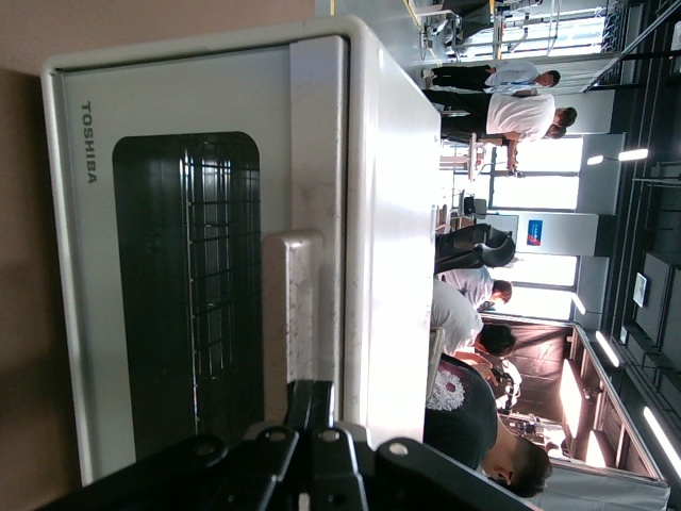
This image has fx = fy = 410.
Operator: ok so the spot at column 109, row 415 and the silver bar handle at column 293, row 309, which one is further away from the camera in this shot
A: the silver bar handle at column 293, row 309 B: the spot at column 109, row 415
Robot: B
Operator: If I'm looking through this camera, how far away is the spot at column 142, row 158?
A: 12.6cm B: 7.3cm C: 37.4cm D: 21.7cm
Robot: D
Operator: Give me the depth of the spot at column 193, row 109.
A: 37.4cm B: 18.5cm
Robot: B
